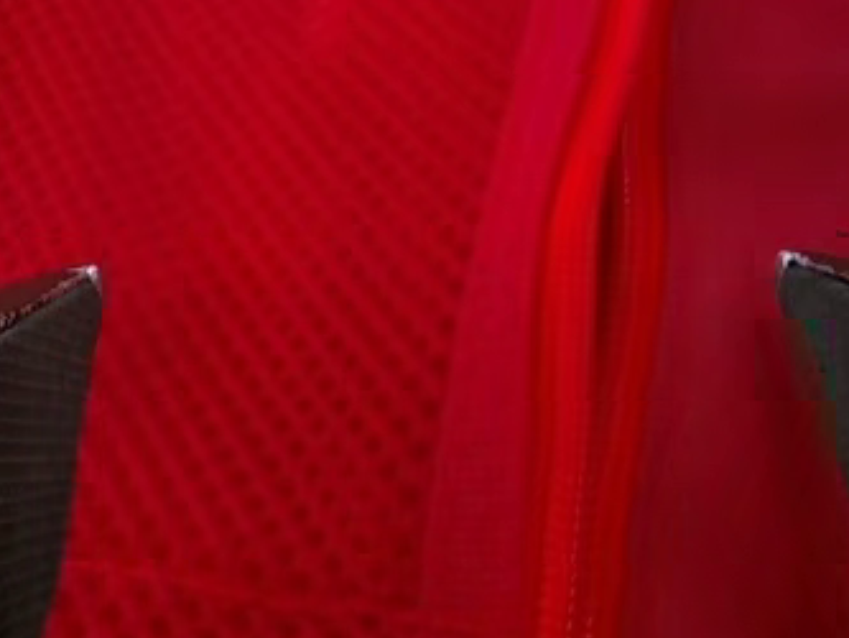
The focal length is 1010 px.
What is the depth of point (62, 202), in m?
0.137
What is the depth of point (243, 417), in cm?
11.4
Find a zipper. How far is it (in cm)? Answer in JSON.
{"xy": [605, 233], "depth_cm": 12.1}
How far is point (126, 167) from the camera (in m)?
0.139
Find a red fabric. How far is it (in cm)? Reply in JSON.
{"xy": [240, 42], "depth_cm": 14.8}
